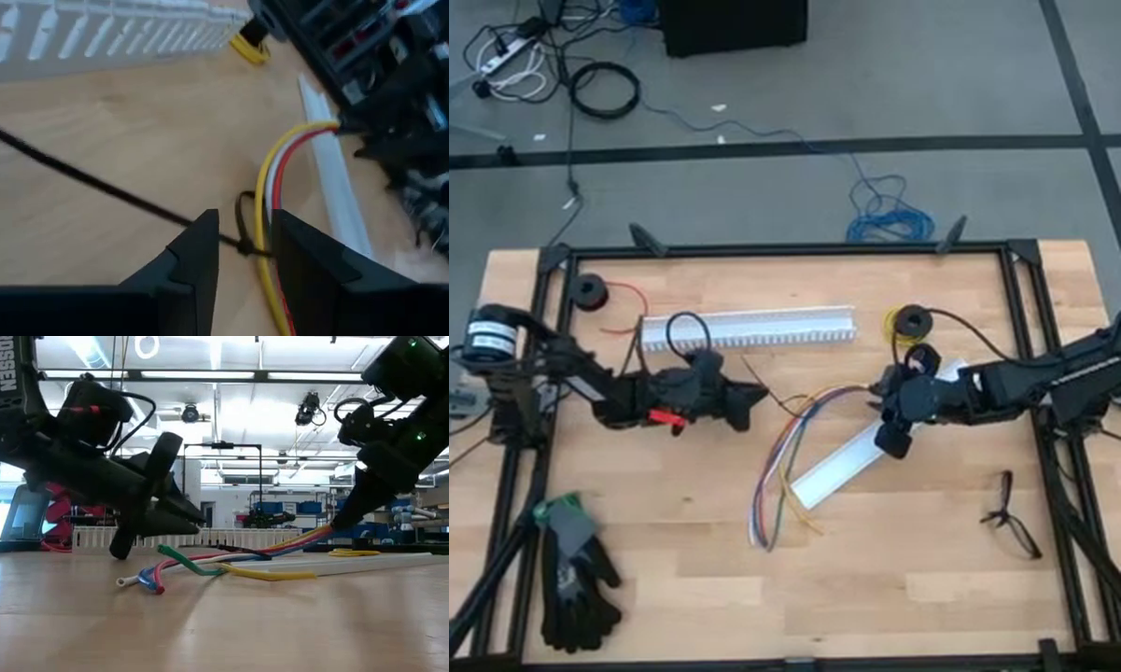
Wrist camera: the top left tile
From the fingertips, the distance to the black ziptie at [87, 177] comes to 6.3 cm.
